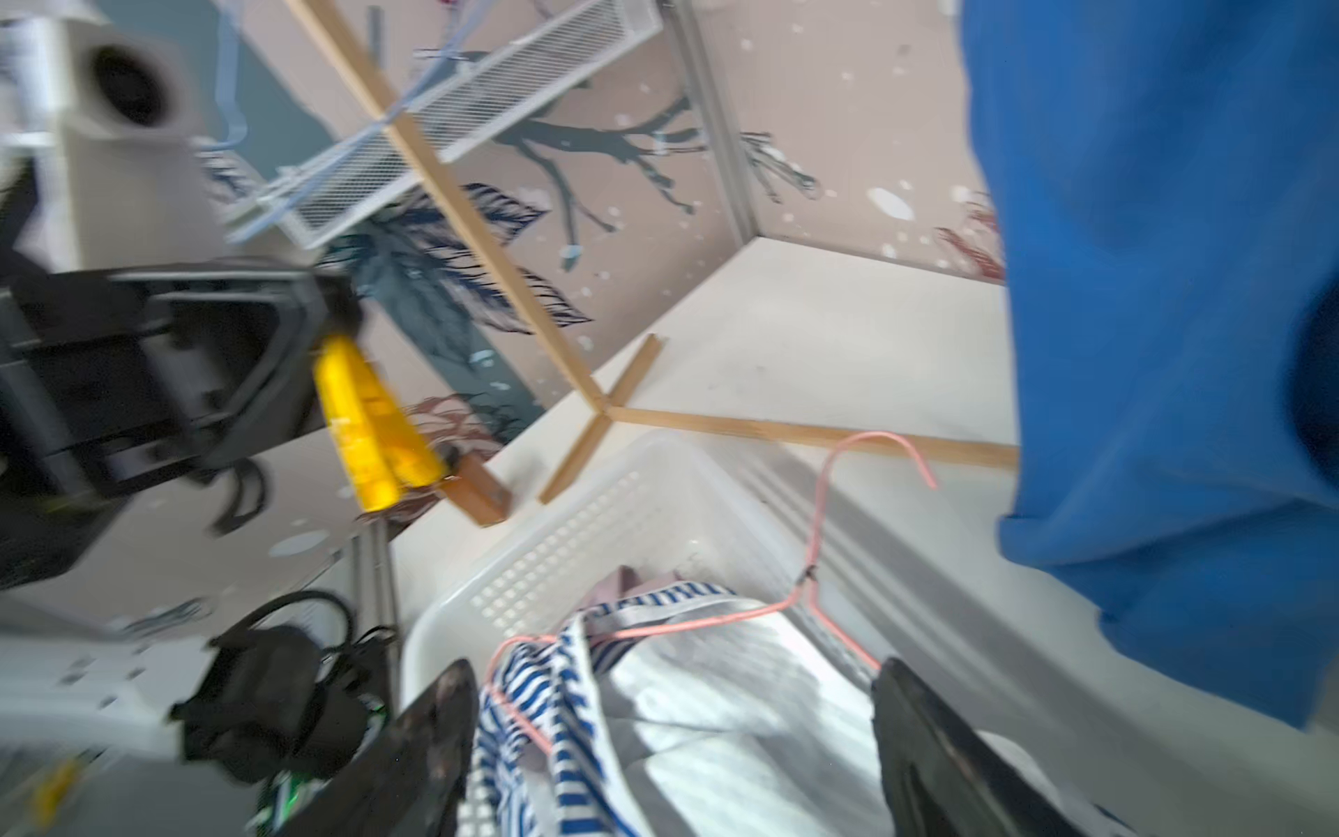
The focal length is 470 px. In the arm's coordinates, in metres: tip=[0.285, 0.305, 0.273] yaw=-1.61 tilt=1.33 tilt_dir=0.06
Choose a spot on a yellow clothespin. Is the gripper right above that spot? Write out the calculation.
Yellow clothespin: at (369, 429)
Spot straight below the gripper: below the picture
Gap right in the picture ≈ -0.094 m
Gap up in the picture ≈ 0.071 m
Picture right, in the arm's axes = (cos(yaw), sin(yaw)) = (cos(-1.61), sin(-1.61)) = (-0.039, -0.999)
Picture up, in the arm's axes = (-sin(yaw), cos(yaw)) = (0.999, -0.039)
Move = gap right · picture right + gap up · picture up = -0.094 · (-0.039, -0.999) + 0.071 · (0.999, -0.039) = (0.075, 0.091) m
Target = tip + move = (0.285, 0.305) + (0.075, 0.091) = (0.360, 0.396) m
Length of the move = √(0.075² + 0.091²) = 0.118 m
Lined up (within 0.02 m)? 0.118 ≥ 0.02, so no
